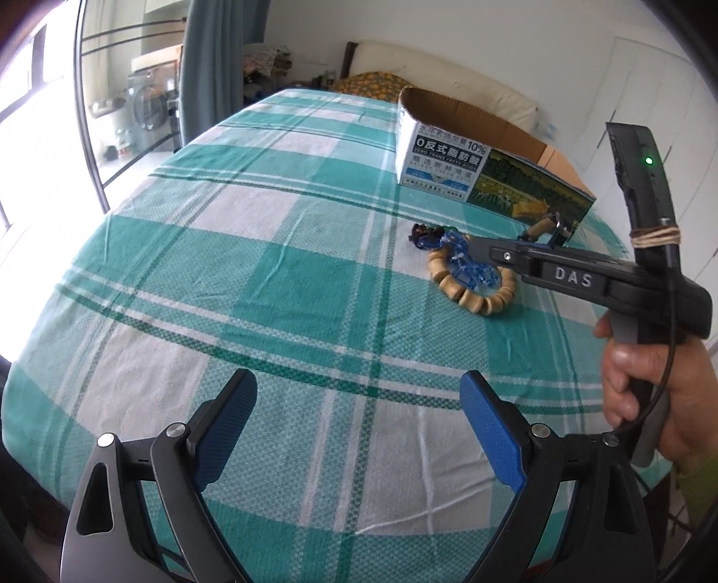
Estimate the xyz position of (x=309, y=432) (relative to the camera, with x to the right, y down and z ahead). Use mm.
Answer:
(-23, 68, 126)

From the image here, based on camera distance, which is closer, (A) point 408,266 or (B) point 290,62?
(A) point 408,266

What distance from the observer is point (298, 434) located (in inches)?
4.87

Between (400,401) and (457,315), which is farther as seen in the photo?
(457,315)

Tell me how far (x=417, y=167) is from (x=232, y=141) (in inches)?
9.94

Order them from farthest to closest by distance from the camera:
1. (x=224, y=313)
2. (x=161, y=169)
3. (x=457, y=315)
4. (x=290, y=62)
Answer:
1. (x=290, y=62)
2. (x=161, y=169)
3. (x=457, y=315)
4. (x=224, y=313)

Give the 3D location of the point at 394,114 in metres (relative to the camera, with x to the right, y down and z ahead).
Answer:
(0.087, -0.416, 0.530)

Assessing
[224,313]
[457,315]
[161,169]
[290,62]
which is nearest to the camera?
[224,313]

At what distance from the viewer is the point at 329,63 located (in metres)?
1.777

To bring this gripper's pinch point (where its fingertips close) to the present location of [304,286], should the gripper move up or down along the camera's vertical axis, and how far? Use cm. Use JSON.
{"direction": "up", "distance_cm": 4.2}

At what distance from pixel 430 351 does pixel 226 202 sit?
214mm

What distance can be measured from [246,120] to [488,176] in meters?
0.389

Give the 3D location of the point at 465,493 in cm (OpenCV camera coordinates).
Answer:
(5.9, 10.6, 11.3)

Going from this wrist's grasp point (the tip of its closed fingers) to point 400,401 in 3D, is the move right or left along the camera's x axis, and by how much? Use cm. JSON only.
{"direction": "right", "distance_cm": 2.4}

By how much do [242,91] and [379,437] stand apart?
209.1 cm

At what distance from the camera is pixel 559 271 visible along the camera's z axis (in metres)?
0.108

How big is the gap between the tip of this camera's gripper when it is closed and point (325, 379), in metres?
0.024

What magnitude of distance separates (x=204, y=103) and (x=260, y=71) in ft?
2.258

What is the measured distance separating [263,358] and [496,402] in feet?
0.387

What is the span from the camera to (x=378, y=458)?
12.3 centimetres

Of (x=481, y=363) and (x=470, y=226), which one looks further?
(x=470, y=226)

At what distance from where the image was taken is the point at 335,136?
0.364 metres

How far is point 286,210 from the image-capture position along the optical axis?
230 millimetres

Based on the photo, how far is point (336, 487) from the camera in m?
0.109

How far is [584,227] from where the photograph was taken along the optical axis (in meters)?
0.387

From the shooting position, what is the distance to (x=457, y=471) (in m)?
0.122

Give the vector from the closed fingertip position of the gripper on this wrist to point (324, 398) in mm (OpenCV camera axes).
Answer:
(-17, 18, 8)
